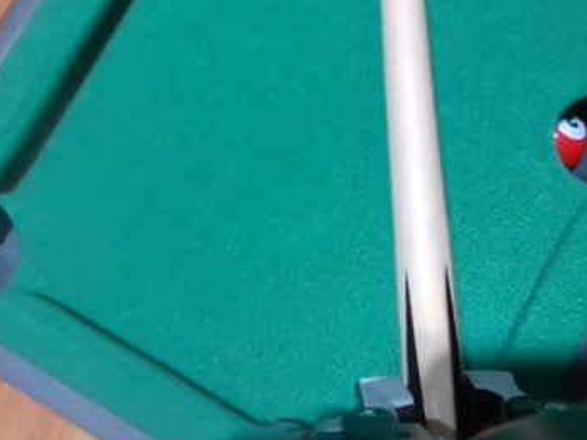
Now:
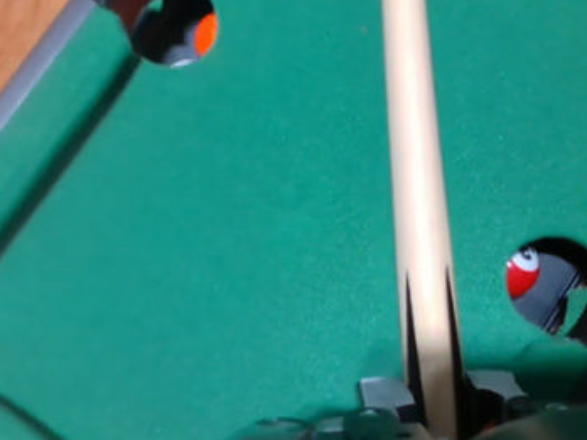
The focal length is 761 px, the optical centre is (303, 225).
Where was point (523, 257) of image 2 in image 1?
[570, 125]
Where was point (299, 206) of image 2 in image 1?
[333, 84]
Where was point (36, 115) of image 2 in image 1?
[57, 7]
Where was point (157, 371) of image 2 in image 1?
[202, 262]
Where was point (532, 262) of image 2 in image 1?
[579, 130]
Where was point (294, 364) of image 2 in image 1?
[341, 245]
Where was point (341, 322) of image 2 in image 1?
[386, 198]
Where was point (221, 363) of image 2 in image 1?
[267, 248]
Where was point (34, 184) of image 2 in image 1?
[62, 80]
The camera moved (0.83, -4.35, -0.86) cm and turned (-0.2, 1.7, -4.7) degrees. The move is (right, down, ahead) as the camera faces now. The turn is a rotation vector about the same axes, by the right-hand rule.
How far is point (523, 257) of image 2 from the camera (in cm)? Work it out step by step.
In image 1: (570, 125)
Lens distortion: small
Corrected for the turn = (570, 125) rotated by (0.2, -1.7, 4.7) degrees = (552, 144)
Parallax in y = 144 - 257 = -113 px
Pixels from centre = 144 - 225 = -81 px
Depth = (focal length * move down - pixels from centre * move ahead) / parallax = (761 * (-4.35) - (-81) * (-0.86)) / (-113) = (-3310.35 - 69.66) / (-113) = -3380.01 / (-113) = 29.9 cm
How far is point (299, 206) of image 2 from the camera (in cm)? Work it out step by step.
In image 1: (333, 84)
Lens distortion: small
Corrected for the turn = (333, 84) rotated by (0.2, -1.7, 4.7) degrees = (322, 83)
Parallax in y = 83 - 206 = -123 px
Pixels from centre = 83 - 225 = -142 px
Depth = (focal length * move down - pixels from centre * move ahead) / parallax = (761 * (-4.35) - (-142) * (-0.86)) / (-123) = (-3310.35 - 122.12) / (-123) = -3432.47 / (-123) = 27.9 cm
